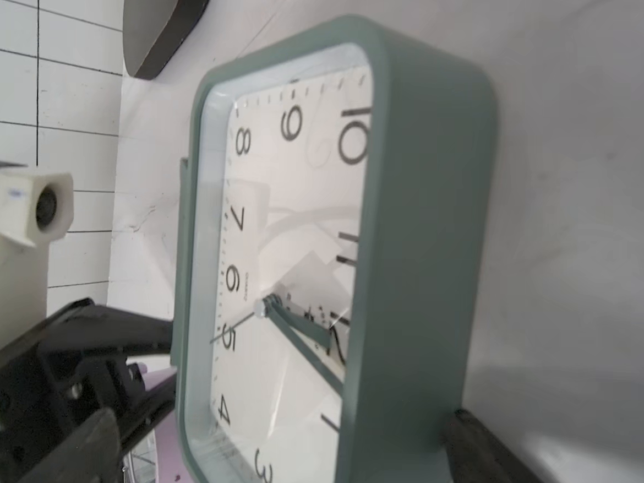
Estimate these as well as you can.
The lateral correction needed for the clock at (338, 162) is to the right.
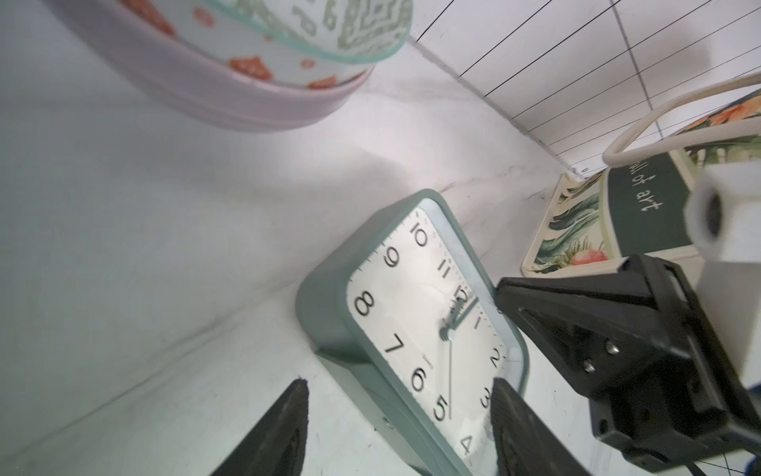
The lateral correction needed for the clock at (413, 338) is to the right.
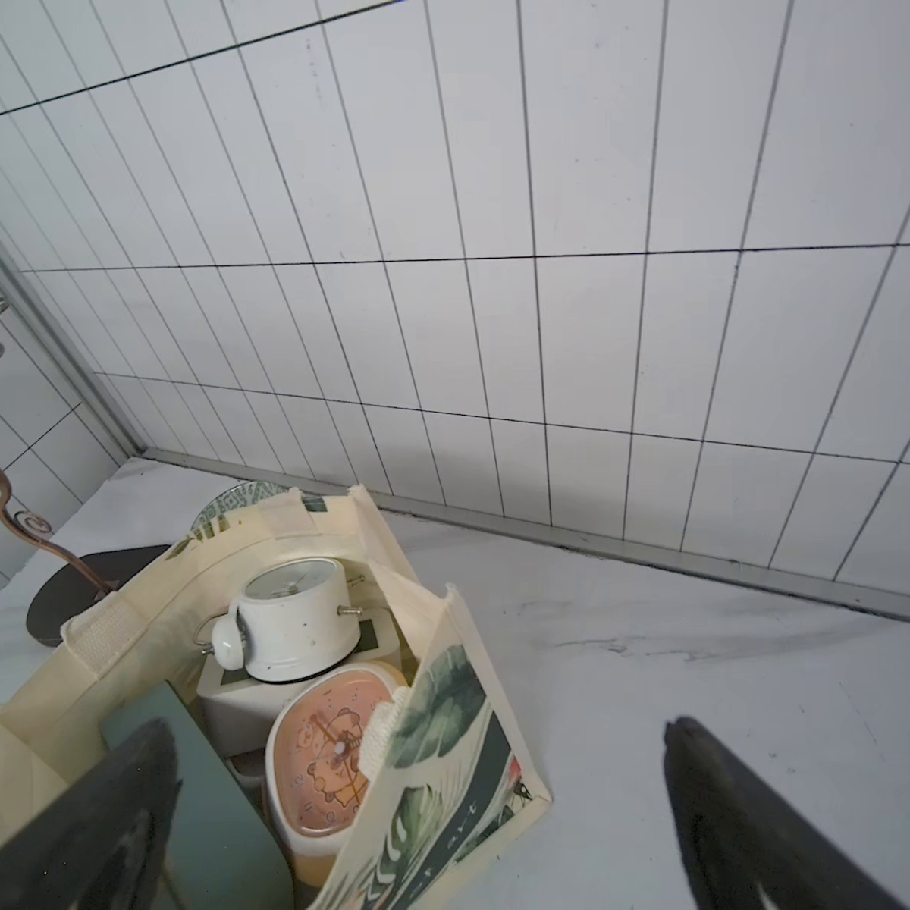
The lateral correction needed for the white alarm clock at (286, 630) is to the left.
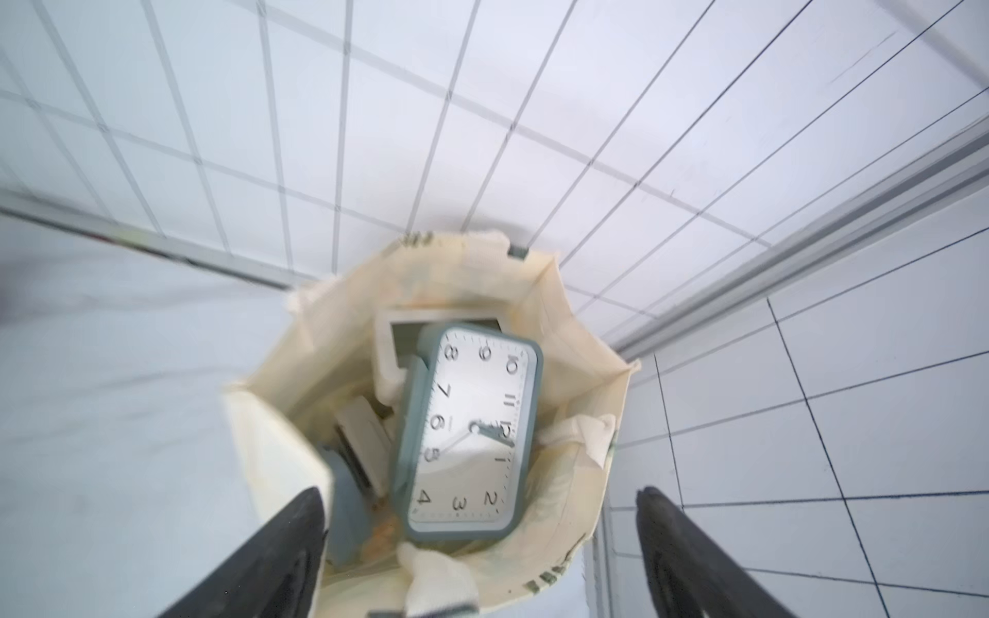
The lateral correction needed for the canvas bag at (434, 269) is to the left.
